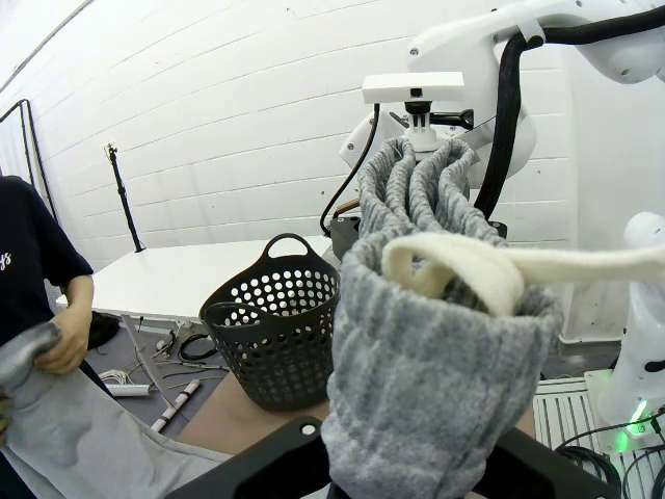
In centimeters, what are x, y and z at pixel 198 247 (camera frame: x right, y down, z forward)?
(-58.3, -2.8, 158.0)

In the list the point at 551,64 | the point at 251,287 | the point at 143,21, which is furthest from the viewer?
the point at 143,21

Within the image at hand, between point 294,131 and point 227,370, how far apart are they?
54.15 inches

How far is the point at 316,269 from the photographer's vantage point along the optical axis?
27.35 inches

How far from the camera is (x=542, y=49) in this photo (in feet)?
4.01

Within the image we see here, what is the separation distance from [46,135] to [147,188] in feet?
3.89

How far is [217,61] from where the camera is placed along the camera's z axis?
166.4 centimetres

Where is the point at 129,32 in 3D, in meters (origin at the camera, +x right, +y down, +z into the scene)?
(-1.175, -1.284, 1.684)

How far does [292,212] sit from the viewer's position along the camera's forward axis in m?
1.88

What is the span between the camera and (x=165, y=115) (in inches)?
73.33

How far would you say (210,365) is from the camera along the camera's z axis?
2094 mm

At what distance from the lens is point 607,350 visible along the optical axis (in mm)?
1596

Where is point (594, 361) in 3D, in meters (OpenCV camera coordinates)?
(1.381, 0.562, 1.576)

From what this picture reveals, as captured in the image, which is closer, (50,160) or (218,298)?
(218,298)

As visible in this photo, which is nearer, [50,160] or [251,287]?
[251,287]

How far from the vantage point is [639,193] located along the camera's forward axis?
4.174ft

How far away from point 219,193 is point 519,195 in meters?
1.51

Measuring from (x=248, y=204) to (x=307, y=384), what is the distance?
1485 millimetres

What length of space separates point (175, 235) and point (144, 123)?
0.71 metres

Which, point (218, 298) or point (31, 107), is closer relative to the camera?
point (218, 298)

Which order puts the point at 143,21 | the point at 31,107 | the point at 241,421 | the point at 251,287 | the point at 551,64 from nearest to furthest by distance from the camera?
the point at 241,421 → the point at 251,287 → the point at 551,64 → the point at 143,21 → the point at 31,107

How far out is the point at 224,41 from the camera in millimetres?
1607

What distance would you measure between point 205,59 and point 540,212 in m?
1.79
